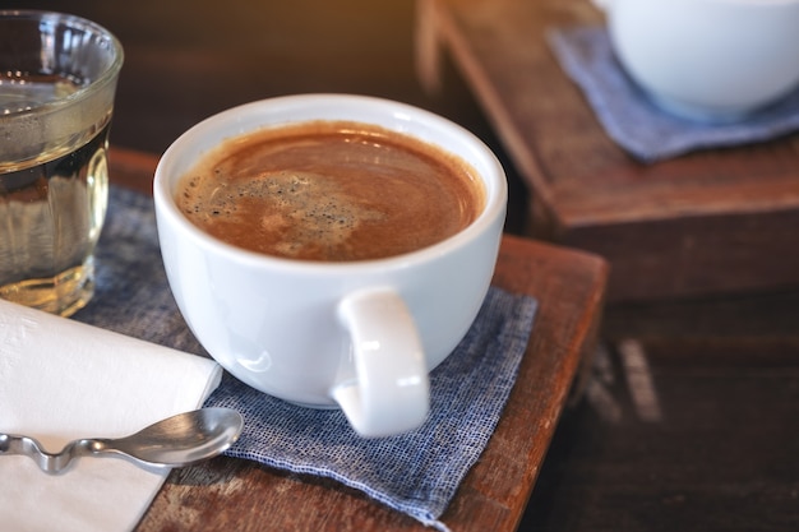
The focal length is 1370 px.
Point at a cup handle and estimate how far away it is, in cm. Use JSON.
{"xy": [383, 365], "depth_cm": 32.9}
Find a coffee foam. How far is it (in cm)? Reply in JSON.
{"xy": [328, 194], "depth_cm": 39.5}
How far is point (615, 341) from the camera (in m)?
0.489
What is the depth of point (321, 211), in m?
0.387
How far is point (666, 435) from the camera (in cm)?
44.3
